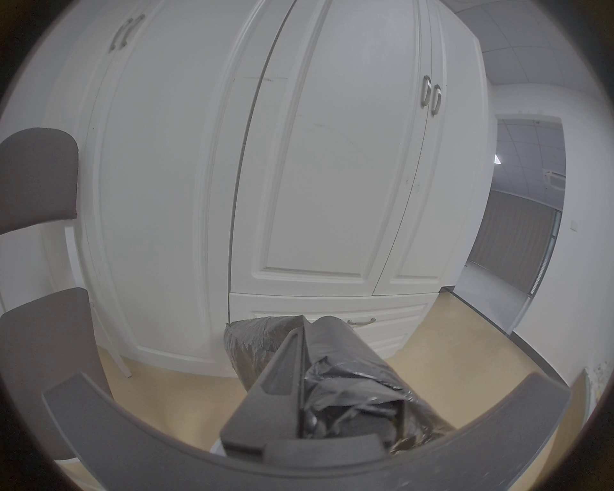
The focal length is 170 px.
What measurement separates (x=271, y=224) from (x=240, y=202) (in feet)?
0.242

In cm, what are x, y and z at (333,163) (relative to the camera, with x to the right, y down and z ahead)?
(5.4, -16.3, 30.5)

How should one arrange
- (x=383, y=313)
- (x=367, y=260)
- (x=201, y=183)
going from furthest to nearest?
(x=383, y=313)
(x=367, y=260)
(x=201, y=183)

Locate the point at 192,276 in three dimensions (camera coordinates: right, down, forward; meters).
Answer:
(-0.249, 0.067, 0.319)

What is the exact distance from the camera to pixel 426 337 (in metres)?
0.910

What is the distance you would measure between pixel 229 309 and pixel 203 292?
7.6 centimetres

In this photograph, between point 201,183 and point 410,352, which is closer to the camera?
point 201,183

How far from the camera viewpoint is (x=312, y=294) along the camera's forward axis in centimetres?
41.2

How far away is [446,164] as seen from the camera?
36.8 cm

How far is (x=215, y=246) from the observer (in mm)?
309

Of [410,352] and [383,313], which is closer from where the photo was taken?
[383,313]

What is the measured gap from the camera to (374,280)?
451mm

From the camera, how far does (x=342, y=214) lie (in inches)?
13.84

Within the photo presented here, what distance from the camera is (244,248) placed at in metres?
0.326

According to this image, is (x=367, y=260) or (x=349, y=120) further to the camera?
(x=367, y=260)

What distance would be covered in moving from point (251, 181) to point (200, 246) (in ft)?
0.541

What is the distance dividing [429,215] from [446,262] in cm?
26.8

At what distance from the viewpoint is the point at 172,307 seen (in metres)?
0.334

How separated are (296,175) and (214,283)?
0.946 feet

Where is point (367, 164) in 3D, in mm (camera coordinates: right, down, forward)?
(130, -175, 320)

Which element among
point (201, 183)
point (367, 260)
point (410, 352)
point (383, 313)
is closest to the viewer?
point (201, 183)

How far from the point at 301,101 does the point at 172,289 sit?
483 millimetres

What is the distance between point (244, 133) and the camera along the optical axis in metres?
0.246
